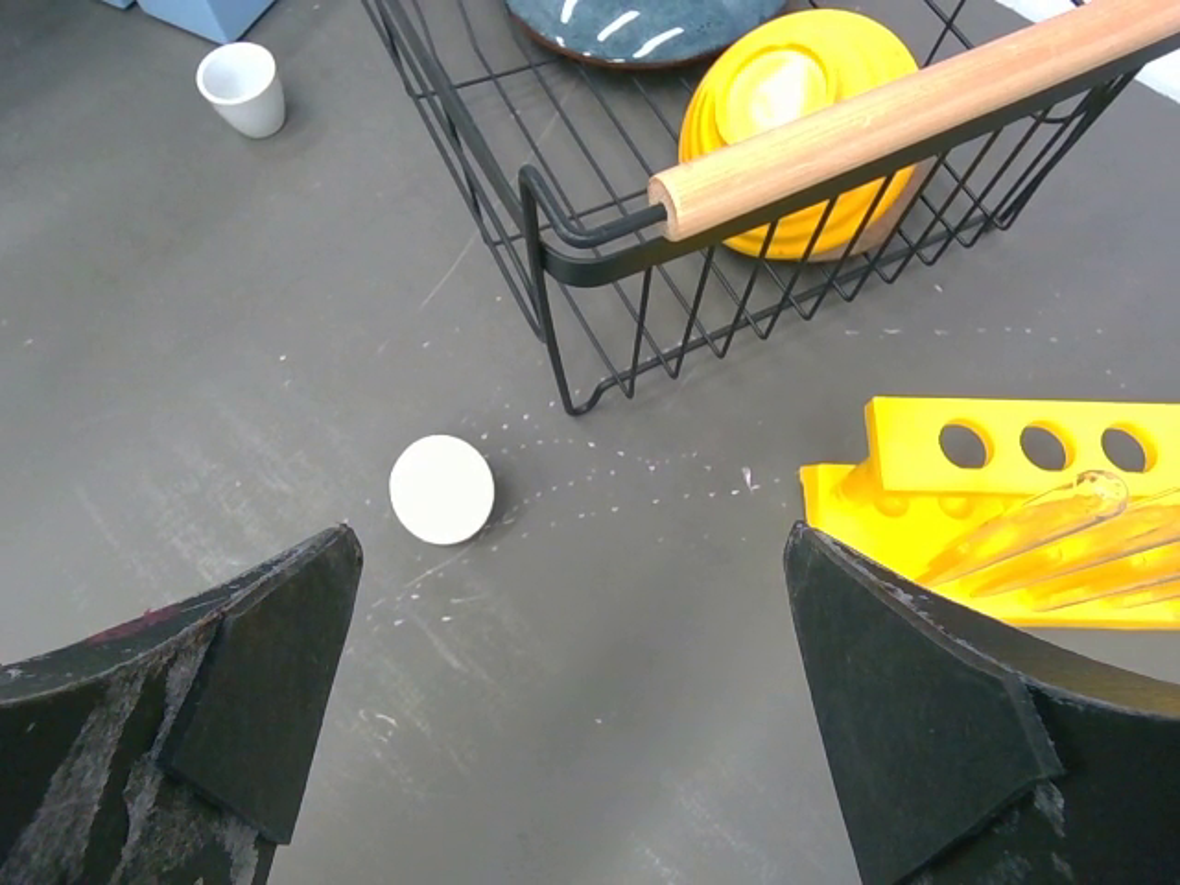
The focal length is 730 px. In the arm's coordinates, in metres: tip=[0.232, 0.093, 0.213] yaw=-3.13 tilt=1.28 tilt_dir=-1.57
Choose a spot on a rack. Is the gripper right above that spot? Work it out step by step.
Rack: at (603, 235)
Spot straight below the gripper: (567, 663)
Error right in the image ≈ 0.008 m
Error up in the image ≈ 0.086 m
Image right, in the arm's axes = (cos(yaw), sin(yaw)) = (cos(-3.13), sin(-3.13)) = (-1.000, -0.012)
Image up, in the arm's axes = (-sin(yaw), cos(yaw)) = (0.012, -1.000)
Move = error right × image right + error up × image up = 0.008 × (-1.000, -0.012) + 0.086 × (0.012, -1.000) = (-0.007, -0.086) m
Target = tip + move = (0.232, 0.093) + (-0.007, -0.086) = (0.225, 0.007) m
Distance to move = √((-0.007)² + (-0.086)²) = 0.086 m
Lined up (within 0.02 m)? 0.086 ≥ 0.02, so no
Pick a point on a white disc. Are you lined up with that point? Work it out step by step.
White disc: at (439, 480)
Spot straight below the gripper: (567, 663)
Error right in the image ≈ -0.063 m
Error up in the image ≈ 0.084 m
Image right, in the arm's axes = (cos(yaw), sin(yaw)) = (cos(-3.13), sin(-3.13)) = (-1.000, -0.012)
Image up, in the arm's axes = (-sin(yaw), cos(yaw)) = (0.012, -1.000)
Move = error right × image right + error up × image up = -0.063 × (-1.000, -0.012) + 0.084 × (0.012, -1.000) = (0.064, -0.083) m
Target = tip + move = (0.232, 0.093) + (0.064, -0.083) = (0.296, 0.010) m
Distance to move = √(0.064² + (-0.083)²) = 0.105 m
Lined up (within 0.02 m)? 0.105 ≥ 0.02, so no
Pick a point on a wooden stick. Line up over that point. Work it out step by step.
Wooden stick: at (801, 155)
Spot straight below the gripper: (567, 663)
Error right in the image ≈ 0.061 m
Error up in the image ≈ 0.108 m
Image right, in the arm's axes = (cos(yaw), sin(yaw)) = (cos(-3.13), sin(-3.13)) = (-1.000, -0.012)
Image up, in the arm's axes = (-sin(yaw), cos(yaw)) = (0.012, -1.000)
Move = error right × image right + error up × image up = 0.061 × (-1.000, -0.012) + 0.108 × (0.012, -1.000) = (-0.060, -0.109) m
Target = tip + move = (0.232, 0.093) + (-0.060, -0.109) = (0.172, -0.016) m
Distance to move = √((-0.060)² + (-0.109)²) = 0.124 m
Already lined up (within 0.02 m)? 0.124 ≥ 0.02, so no
